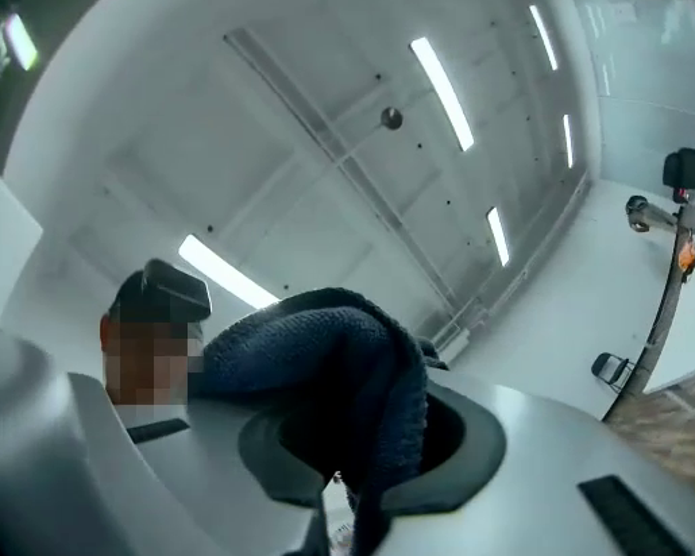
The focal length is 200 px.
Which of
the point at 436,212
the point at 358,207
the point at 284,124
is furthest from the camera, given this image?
the point at 436,212

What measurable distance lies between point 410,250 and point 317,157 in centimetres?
181.1

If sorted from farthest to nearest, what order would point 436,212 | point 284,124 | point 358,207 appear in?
point 436,212 > point 358,207 > point 284,124

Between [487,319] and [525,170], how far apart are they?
11.589 ft

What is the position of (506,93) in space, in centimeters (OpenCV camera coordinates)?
(291.5, -352.3, 226.8)

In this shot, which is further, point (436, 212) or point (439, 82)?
point (436, 212)

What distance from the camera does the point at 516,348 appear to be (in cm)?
306.3

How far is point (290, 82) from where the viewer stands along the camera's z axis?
151.8 cm

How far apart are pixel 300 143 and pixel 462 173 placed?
2.628 meters

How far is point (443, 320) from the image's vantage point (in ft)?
13.137

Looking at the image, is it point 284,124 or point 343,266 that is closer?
point 284,124

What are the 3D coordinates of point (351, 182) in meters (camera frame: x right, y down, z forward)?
(0.027, -1.099, 2.221)

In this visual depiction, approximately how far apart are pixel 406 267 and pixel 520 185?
11.523ft

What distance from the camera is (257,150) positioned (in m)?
1.843

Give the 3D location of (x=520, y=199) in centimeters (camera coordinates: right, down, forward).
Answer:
(397.4, -181.7, 352.0)

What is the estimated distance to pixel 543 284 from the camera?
315.6cm

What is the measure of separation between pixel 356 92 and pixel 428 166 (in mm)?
1451

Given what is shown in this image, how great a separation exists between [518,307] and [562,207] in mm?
2675

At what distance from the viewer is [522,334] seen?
10.138 ft

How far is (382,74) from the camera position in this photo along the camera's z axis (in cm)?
184.1

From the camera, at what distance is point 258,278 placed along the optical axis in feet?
8.357

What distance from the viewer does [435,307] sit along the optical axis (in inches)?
146.69

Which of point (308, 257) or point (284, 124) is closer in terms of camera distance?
point (284, 124)
